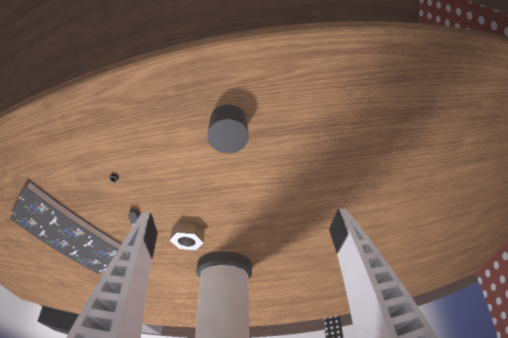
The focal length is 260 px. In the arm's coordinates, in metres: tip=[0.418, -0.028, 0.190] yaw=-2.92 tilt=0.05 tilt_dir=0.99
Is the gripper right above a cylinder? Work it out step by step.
Cylinder: pixel (228, 129)
Where the gripper would land: (240, 99)
Gap right in the picture ≈ -0.010 m
Gap up in the picture ≈ -0.014 m
Picture right, in the arm's axes = (cos(yaw), sin(yaw)) = (cos(-2.92), sin(-2.92)) = (-0.976, -0.220)
Picture up, in the arm's axes = (-sin(yaw), cos(yaw)) = (0.220, -0.976)
Move = gap right × picture right + gap up × picture up = -0.010 × (-0.976, -0.220) + (-0.014) × (0.220, -0.976) = (0.007, 0.016) m
Target = tip + move = (0.418, -0.028) + (0.007, 0.016) = (0.425, -0.012) m
Length of the move = √(0.007² + 0.016²) = 0.017 m
Lined up (within 0.02 m)? 0.017 < 0.02, so yes
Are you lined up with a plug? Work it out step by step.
Plug: pixel (134, 215)
Where the gripper would land: (240, 99)
Gap right in the picture ≈ -0.128 m
Gap up in the picture ≈ -0.150 m
Picture right, in the arm's axes = (cos(yaw), sin(yaw)) = (cos(-2.92), sin(-2.92)) = (-0.976, -0.220)
Picture up, in the arm's axes = (-sin(yaw), cos(yaw)) = (0.220, -0.976)
Move = gap right × picture right + gap up × picture up = -0.128 × (-0.976, -0.220) + (-0.150) × (0.220, -0.976) = (0.092, 0.175) m
Target = tip + move = (0.418, -0.028) + (0.092, 0.175) = (0.510, 0.147) m
Length of the move = √(0.092² + 0.175²) = 0.198 m
Lined up (within 0.02 m)? 0.198 ≥ 0.02, so no
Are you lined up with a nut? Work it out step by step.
Nut: pixel (112, 177)
Where the gripper would land: (240, 99)
Gap right in the picture ≈ -0.143 m
Gap up in the picture ≈ -0.094 m
Picture right, in the arm's axes = (cos(yaw), sin(yaw)) = (cos(-2.92), sin(-2.92)) = (-0.976, -0.220)
Picture up, in the arm's axes = (-sin(yaw), cos(yaw)) = (0.220, -0.976)
Move = gap right × picture right + gap up × picture up = -0.143 × (-0.976, -0.220) + (-0.094) × (0.220, -0.976) = (0.119, 0.123) m
Target = tip + move = (0.418, -0.028) + (0.119, 0.123) = (0.537, 0.095) m
Length of the move = √(0.119² + 0.123²) = 0.171 m
Lined up (within 0.02 m)? 0.171 ≥ 0.02, so no
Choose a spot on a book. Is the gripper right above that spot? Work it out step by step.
Book: pixel (63, 229)
Where the gripper would land: (240, 99)
Gap right in the picture ≈ -0.266 m
Gap up in the picture ≈ -0.198 m
Picture right, in the arm's axes = (cos(yaw), sin(yaw)) = (cos(-2.92), sin(-2.92)) = (-0.976, -0.220)
Picture up, in the arm's axes = (-sin(yaw), cos(yaw)) = (0.220, -0.976)
Move = gap right × picture right + gap up × picture up = -0.266 × (-0.976, -0.220) + (-0.198) × (0.220, -0.976) = (0.216, 0.252) m
Target = tip + move = (0.418, -0.028) + (0.216, 0.252) = (0.634, 0.224) m
Length of the move = √(0.216² + 0.252²) = 0.332 m
Lined up (within 0.02 m)? 0.332 ≥ 0.02, so no
